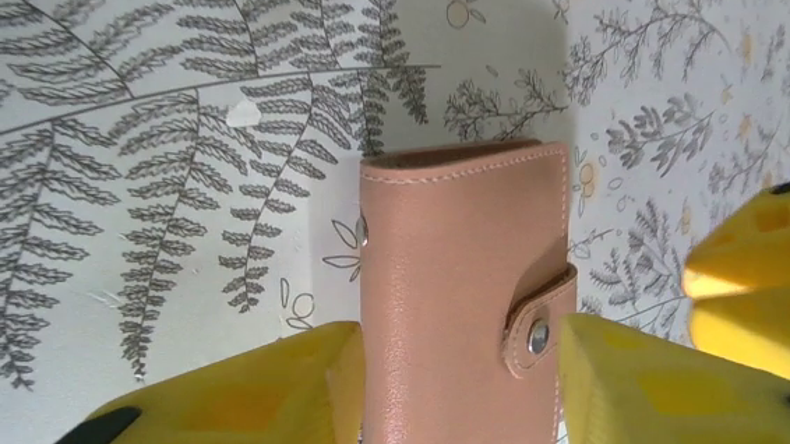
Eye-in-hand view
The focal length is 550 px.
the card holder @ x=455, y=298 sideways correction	1 mm to the left.
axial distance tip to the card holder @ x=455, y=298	33 mm.
